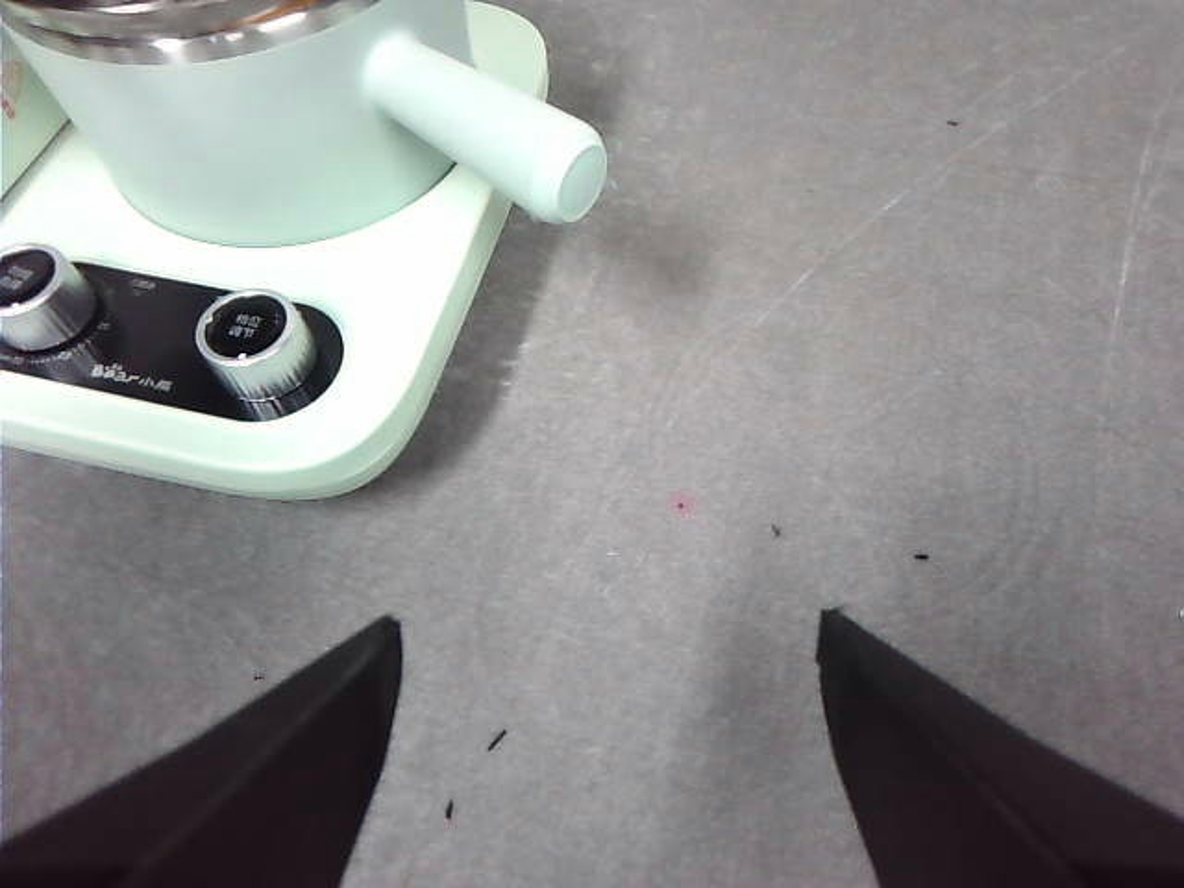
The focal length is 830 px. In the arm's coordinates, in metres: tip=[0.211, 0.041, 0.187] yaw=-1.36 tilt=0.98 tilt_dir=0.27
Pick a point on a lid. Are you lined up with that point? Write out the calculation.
Lid: at (141, 32)
Spot straight below the gripper: (646, 846)
Offset right in the image ~ -0.139 m
Offset up in the image ~ 0.190 m
Image right, in the arm's axes = (cos(yaw), sin(yaw)) = (cos(-1.36), sin(-1.36)) = (0.209, -0.978)
Image up, in the arm's axes = (-sin(yaw), cos(yaw)) = (0.978, 0.209)
Move = offset right * image right + offset up * image up = -0.139 * (0.209, -0.978) + 0.190 * (0.978, 0.209) = (0.157, 0.176) m
New position = tip + move = (0.211, 0.041) + (0.157, 0.176) = (0.368, 0.217) m
Length of the move = sqrt(0.157**2 + 0.176**2) = 0.236 m
Lined up (within 0.02 m)? 0.236 >= 0.02, so no
